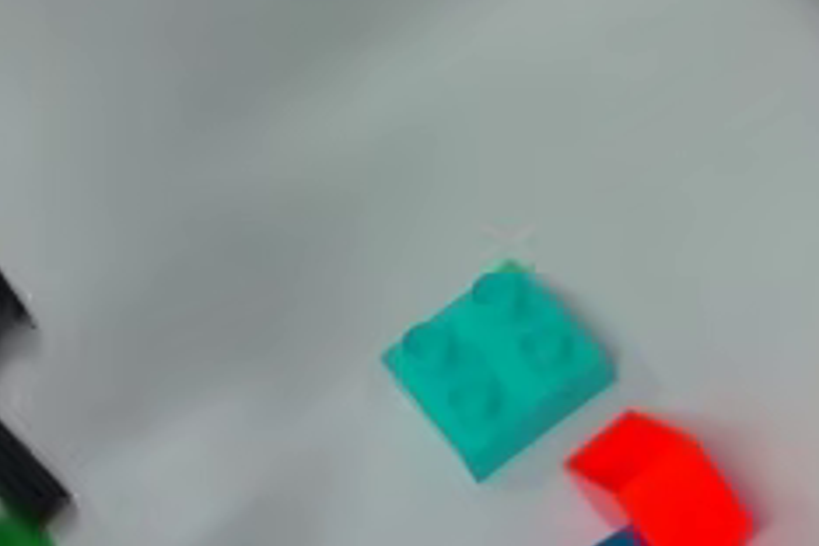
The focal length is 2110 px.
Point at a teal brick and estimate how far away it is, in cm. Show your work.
Pixel: (498, 369)
Edges: (432, 418), (573, 309)
Apparent size = sqrt((573 - 432)^2 + (418 - 309)^2) = 178 px
Real size ≈ 3.2 cm
Depth = focal length * real size / apparent size = 2110 * 3.2 / 178 = 37.9 cm
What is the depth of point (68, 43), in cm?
50.4
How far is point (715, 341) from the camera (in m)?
0.378
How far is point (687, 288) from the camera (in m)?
0.387
